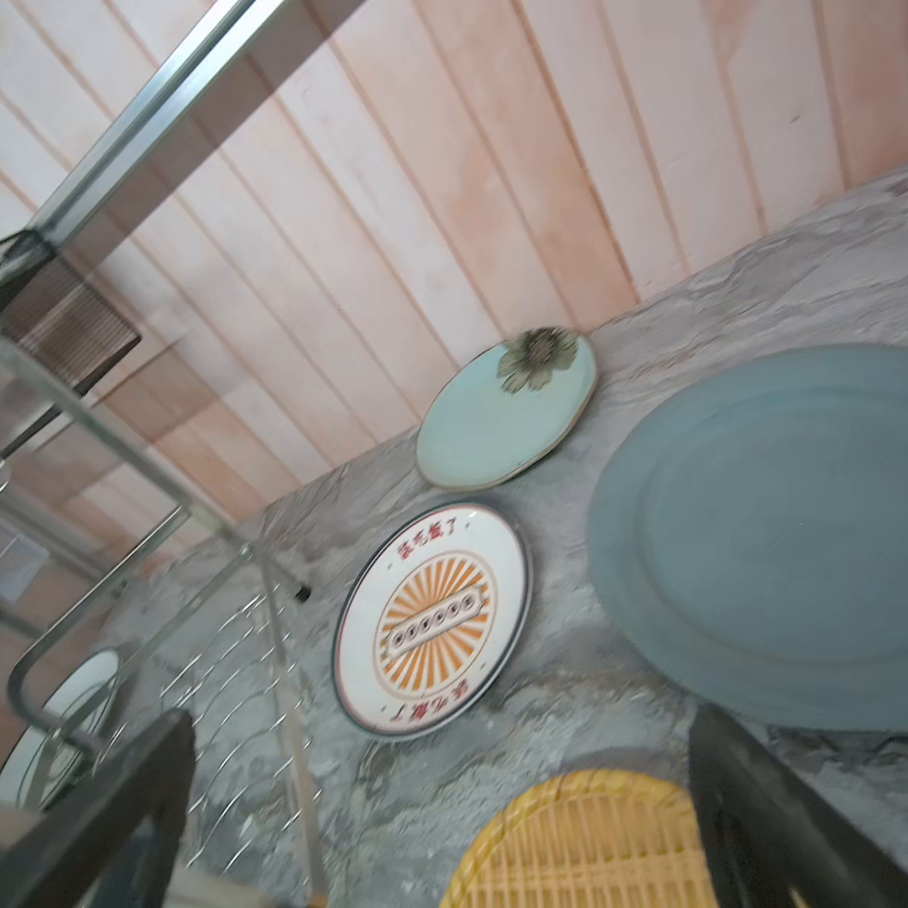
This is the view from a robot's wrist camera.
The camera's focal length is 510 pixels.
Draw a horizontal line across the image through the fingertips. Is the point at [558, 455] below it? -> No.
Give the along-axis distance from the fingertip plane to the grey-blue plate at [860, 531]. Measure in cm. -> Approximately 15.2cm.
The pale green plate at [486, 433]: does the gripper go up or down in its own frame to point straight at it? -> Down.
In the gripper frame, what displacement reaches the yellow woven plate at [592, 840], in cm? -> Right: 7.2cm, down: 16.6cm and forward: 6.8cm.
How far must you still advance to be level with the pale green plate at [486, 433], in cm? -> Approximately 40.0cm.
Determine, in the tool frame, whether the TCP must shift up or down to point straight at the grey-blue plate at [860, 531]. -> Down.
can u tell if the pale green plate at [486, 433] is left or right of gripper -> Right.
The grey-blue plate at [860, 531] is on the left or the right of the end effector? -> Right.
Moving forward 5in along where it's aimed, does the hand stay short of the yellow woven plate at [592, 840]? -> No.
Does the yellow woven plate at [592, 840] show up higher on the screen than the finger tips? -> No.
